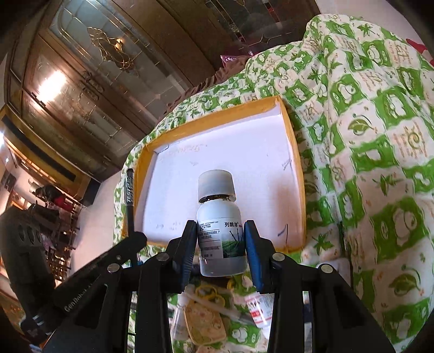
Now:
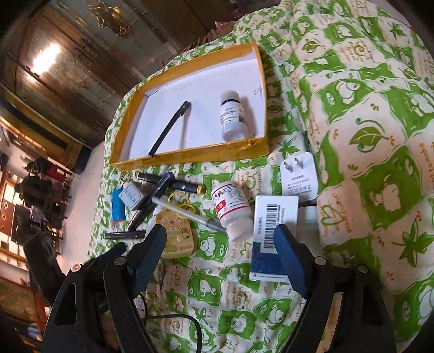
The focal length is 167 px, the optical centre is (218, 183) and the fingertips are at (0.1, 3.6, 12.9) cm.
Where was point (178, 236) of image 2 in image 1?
[210, 327]
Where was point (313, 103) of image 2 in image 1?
[364, 227]
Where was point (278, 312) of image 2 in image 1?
out of view
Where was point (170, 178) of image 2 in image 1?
[195, 271]
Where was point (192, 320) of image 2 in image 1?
out of view
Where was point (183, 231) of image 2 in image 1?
[214, 322]
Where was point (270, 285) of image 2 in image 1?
out of view
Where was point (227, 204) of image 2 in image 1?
[265, 313]
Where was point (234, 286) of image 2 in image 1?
out of view
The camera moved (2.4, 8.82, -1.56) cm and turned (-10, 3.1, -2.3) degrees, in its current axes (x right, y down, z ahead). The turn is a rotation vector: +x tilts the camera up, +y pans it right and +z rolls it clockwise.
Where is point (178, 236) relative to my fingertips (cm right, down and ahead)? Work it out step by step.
Same point in image 1: (210, 327)
Lens distortion: too large to triangulate
Estimated depth: about 19.6 cm
Right of the camera: about -4.9 cm
Down from the camera: about 6.5 cm
From the fingertips = (right, down, depth) - fingertips = (-4.9, 6.5, 19.6) - (0.1, 3.6, 12.9) = (-5.0, 2.9, 6.7) cm
Between the fingers? no
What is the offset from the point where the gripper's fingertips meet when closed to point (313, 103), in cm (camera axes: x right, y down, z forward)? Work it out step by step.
Same point in image 1: (364, 227)
Lens distortion: too large to triangulate
Estimated depth: about 11.1 cm
Right of the camera: about 8.0 cm
Down from the camera: about -6.6 cm
From the fingertips = (right, down, depth) - fingertips = (8.0, -6.6, 11.1) - (0.1, 3.6, 12.9) = (7.9, -10.2, -1.8) cm
Between the fingers? no
